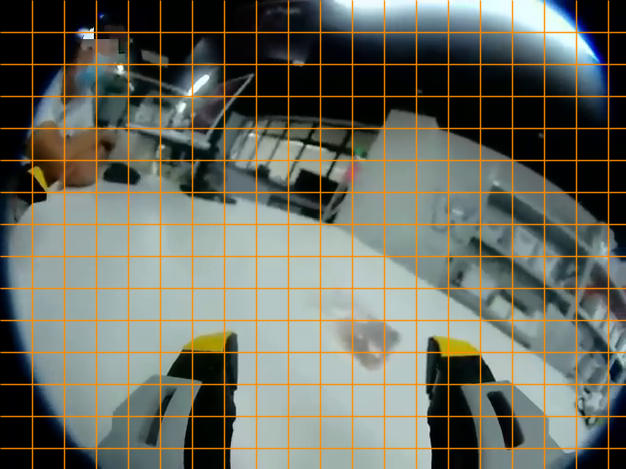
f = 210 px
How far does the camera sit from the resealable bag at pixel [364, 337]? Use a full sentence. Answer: The resealable bag at pixel [364, 337] has a depth from the camera of 24.1 cm.
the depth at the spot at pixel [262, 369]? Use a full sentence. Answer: The camera is separated from the spot at pixel [262, 369] by 13.2 cm.
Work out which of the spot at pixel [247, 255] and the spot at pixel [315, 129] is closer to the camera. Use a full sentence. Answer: The spot at pixel [247, 255] and the spot at pixel [315, 129] differ in depth, and the closer of them is the spot at pixel [247, 255].
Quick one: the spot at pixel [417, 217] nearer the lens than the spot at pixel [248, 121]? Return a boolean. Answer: true
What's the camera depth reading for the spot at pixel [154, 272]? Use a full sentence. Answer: Relative to the camera, the spot at pixel [154, 272] sits at a depth of 15.2 cm.
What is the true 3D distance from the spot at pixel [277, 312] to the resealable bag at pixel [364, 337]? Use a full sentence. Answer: The resealable bag at pixel [364, 337] lies at a distance from the spot at pixel [277, 312] of about 11.4 cm.
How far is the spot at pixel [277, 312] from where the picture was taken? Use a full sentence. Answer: The camera is separated from the spot at pixel [277, 312] by 21.4 cm.
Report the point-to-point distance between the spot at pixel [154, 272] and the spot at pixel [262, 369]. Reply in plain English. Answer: Straight-line distance, the spot at pixel [154, 272] to the spot at pixel [262, 369]: 14.1 cm.
